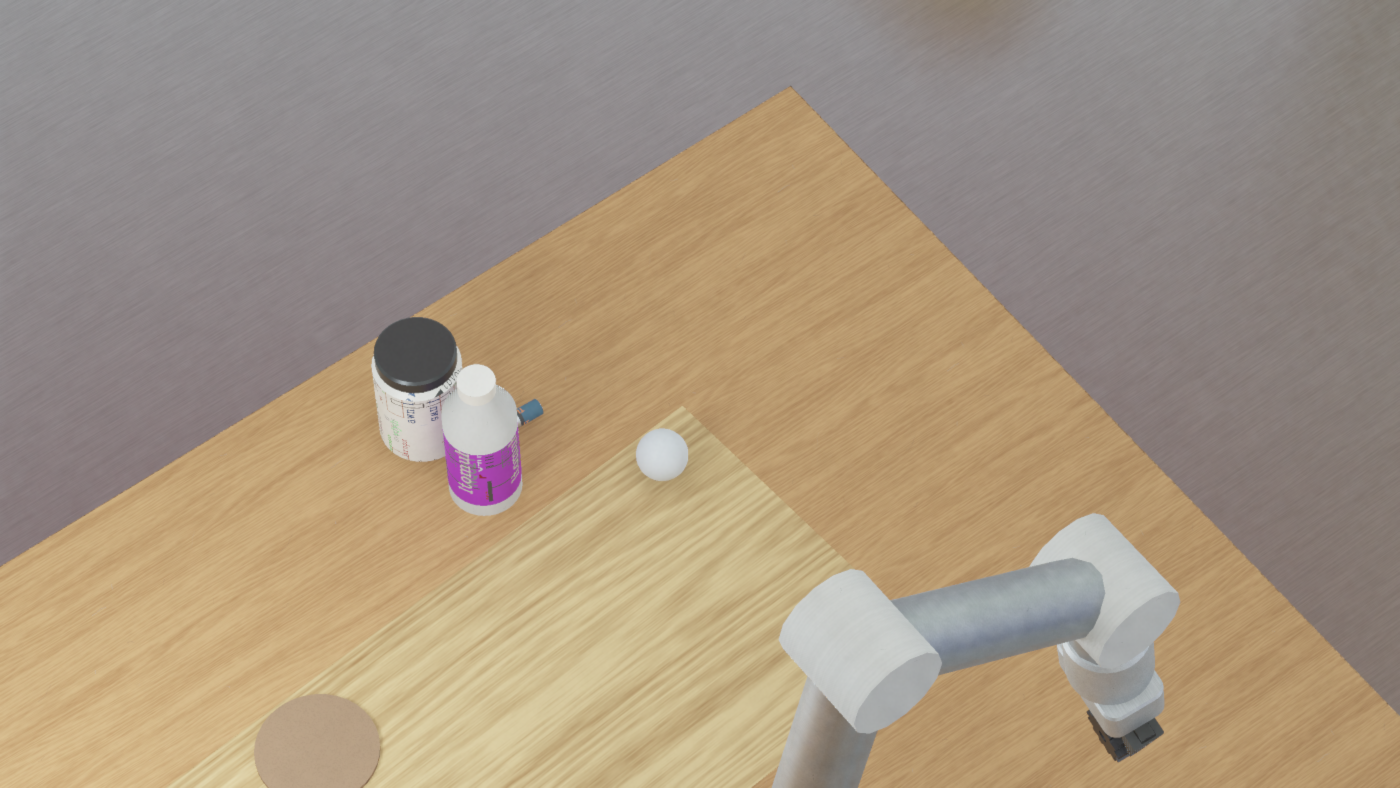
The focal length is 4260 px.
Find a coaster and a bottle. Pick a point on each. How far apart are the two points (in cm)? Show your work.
Coaster: pixel (317, 744), depth ~ 328.8 cm
Bottle: pixel (481, 443), depth ~ 331.8 cm
Difference across the image ~ 26.4 cm
Depth difference = 331.8 - 328.8 = 3.0 cm
Straight-line distance = sqrt(difference across the image**2 + depth difference**2) = sqrt(26.4**2 + 3.0**2) = 26.6 cm
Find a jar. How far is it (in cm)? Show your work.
Location: (414, 385)
Edge pixels: (373, 381), (449, 394)
Size in the image = sqrt((449 - 373)**2 + (394 - 381)**2) = 77 px
Real size ~ 6.1 cm
Distance = focal length * real size / size in the image = 4260 * 6.1 / 77 = 337.5 cm
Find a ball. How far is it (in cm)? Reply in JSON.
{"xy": [662, 454], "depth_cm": 339.1}
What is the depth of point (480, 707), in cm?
330.9
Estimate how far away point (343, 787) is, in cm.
326.7
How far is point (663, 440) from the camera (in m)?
3.394
